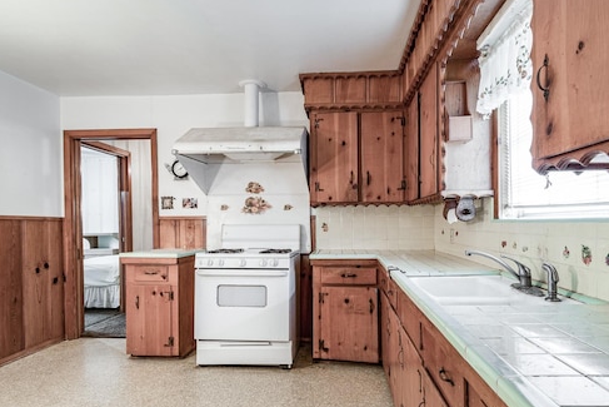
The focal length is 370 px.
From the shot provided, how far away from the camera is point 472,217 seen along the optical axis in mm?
2241

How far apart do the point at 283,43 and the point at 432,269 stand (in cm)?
183

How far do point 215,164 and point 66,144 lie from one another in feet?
5.00

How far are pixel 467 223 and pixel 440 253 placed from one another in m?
0.56

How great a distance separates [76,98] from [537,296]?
4184 millimetres

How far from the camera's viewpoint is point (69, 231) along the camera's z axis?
144 inches

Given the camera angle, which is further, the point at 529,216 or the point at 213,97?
the point at 213,97

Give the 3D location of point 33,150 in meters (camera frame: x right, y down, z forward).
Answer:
(-2.44, -0.46, 3.43)

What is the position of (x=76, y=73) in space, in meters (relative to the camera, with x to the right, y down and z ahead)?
(-1.90, -1.08, 3.20)

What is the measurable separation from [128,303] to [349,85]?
257 cm

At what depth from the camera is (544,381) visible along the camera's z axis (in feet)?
2.07

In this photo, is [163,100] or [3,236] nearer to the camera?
[3,236]

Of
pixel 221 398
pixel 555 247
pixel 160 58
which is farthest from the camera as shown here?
pixel 160 58

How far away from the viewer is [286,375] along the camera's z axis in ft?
8.69

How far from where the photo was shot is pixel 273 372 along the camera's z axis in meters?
2.70

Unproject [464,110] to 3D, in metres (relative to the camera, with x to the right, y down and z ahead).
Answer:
(0.94, -0.54, 2.14)

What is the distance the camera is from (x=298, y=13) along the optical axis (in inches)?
89.2

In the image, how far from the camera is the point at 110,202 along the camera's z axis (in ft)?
19.6

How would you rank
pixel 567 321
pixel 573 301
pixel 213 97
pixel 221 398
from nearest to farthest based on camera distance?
pixel 567 321 < pixel 573 301 < pixel 221 398 < pixel 213 97

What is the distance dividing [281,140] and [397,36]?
1.10m

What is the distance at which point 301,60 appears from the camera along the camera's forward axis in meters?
2.90

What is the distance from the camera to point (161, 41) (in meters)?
2.64

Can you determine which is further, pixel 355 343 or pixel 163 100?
pixel 163 100
